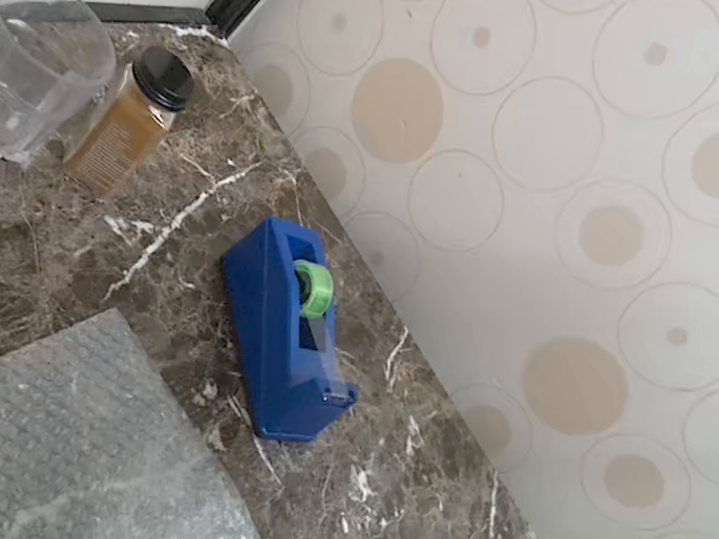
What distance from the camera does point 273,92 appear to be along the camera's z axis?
837mm

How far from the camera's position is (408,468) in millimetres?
640

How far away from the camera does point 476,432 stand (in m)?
0.83

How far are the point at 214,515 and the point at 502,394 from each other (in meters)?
0.44

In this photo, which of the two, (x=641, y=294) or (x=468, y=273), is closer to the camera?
(x=641, y=294)

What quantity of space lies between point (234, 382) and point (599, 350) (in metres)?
0.41

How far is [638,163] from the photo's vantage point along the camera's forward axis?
0.71m

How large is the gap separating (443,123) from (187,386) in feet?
1.35

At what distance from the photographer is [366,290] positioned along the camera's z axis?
2.420 feet

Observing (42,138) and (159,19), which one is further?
(159,19)

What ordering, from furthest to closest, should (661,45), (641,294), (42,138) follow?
(641,294), (661,45), (42,138)

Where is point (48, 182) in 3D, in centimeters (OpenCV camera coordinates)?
(-22.1, -5.7, 47.8)

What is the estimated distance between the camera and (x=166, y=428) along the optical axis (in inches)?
17.84

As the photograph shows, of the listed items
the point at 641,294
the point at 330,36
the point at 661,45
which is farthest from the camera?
the point at 330,36

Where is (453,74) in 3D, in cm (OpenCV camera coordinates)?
(9.2, -18.6, 75.2)

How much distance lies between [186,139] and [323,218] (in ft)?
0.58

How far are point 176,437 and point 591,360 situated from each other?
1.565 ft

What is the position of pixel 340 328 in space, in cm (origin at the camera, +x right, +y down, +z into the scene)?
(-2.2, 5.4, 66.9)

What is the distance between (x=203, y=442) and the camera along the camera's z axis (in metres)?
0.47

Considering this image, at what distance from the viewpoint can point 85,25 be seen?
0.45 metres

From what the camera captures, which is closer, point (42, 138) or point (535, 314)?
point (42, 138)

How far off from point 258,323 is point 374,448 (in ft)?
0.55

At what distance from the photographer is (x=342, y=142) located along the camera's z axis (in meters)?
0.82
